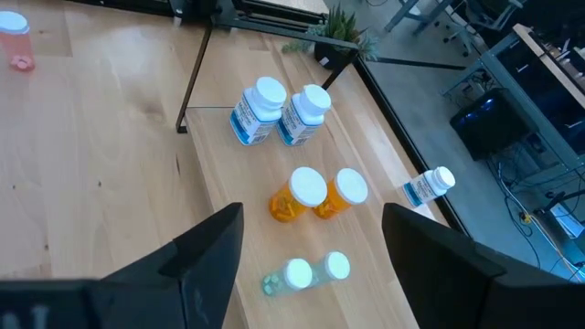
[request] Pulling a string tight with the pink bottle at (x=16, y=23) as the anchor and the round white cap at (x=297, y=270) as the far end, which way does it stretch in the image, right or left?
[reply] right
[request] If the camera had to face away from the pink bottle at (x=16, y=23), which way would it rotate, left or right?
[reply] right
